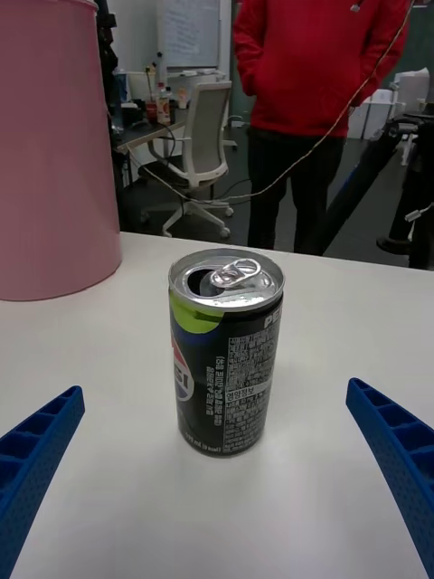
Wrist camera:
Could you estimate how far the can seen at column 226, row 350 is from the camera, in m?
Looks like 0.153m.
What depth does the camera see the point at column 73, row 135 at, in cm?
The depth is 27.2cm.
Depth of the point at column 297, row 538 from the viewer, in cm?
Estimated at 16.3cm.
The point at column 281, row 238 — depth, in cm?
It's about 244.6cm away.
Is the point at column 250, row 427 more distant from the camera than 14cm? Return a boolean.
true
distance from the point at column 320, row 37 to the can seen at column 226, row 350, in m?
Just about 1.360m.
